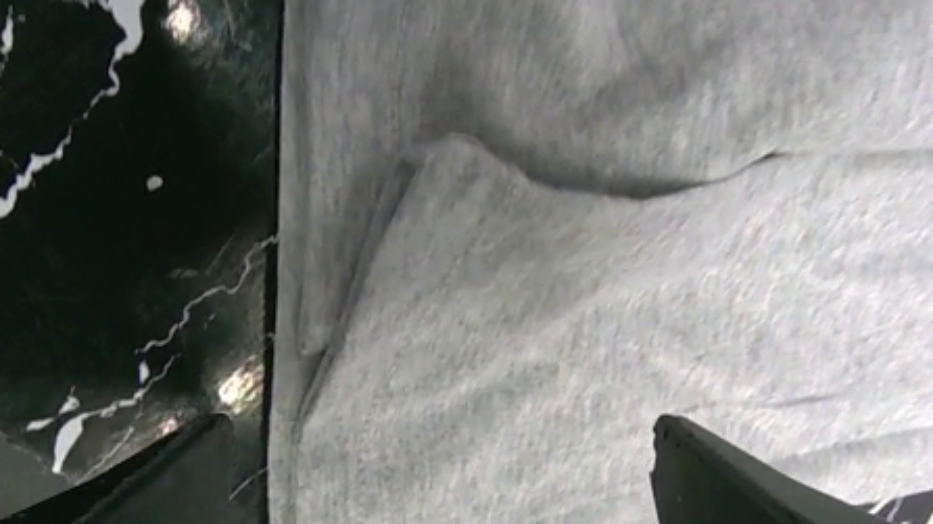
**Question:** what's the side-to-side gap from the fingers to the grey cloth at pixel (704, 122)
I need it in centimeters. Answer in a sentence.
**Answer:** Laterally, the grey cloth at pixel (704, 122) lies away from the gripper tips by 4.9cm to the right.

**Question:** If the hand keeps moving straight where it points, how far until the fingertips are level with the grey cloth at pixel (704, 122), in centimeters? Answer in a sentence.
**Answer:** The forward distance from the fingertips along the approach axis to the grey cloth at pixel (704, 122) is 4.4cm.

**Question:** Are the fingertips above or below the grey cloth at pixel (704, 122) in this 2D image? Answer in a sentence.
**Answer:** In the 2D image, the fingertips are below the grey cloth at pixel (704, 122).

